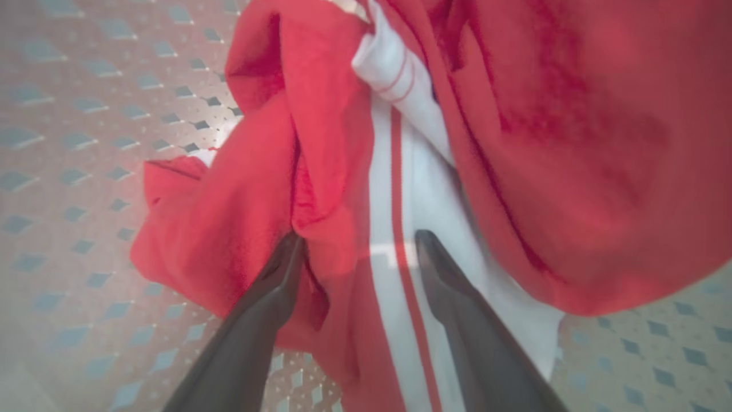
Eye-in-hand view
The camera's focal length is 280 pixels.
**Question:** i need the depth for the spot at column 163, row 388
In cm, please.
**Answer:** approx. 11.5 centimeters

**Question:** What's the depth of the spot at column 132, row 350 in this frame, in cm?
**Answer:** approx. 11.9 centimeters

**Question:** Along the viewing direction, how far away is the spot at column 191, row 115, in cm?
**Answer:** approx. 15.0 centimeters

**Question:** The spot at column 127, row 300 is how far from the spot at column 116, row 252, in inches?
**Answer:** approx. 1.0 inches

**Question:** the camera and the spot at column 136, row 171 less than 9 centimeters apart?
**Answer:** no

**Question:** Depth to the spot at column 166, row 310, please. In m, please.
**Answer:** approx. 0.139 meters

